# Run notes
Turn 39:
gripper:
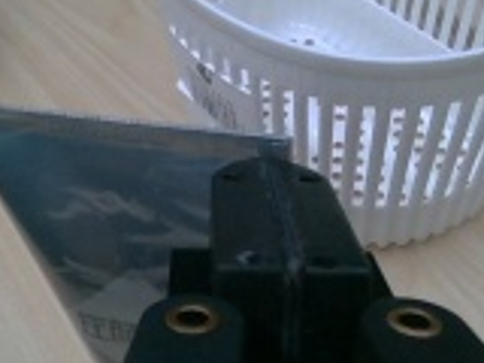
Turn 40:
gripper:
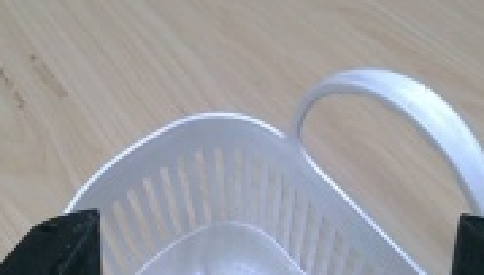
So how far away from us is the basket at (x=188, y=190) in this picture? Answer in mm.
About 252 mm from the camera.
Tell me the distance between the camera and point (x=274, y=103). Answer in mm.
Close to 371 mm.
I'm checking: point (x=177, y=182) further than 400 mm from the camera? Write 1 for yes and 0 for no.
0
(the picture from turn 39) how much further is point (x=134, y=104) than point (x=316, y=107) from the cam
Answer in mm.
Looks like 89 mm.
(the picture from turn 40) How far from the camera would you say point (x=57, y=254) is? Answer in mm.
Looks like 82 mm.
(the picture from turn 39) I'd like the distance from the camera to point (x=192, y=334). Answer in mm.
I'd estimate 70 mm.
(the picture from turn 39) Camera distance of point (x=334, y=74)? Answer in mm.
Depth: 180 mm.
